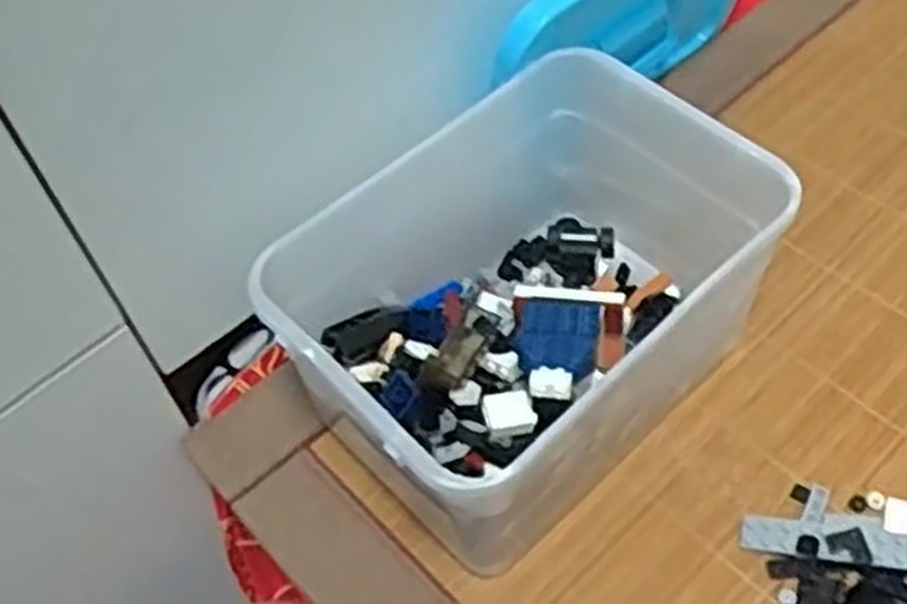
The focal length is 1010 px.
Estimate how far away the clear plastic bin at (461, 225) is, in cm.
47.0
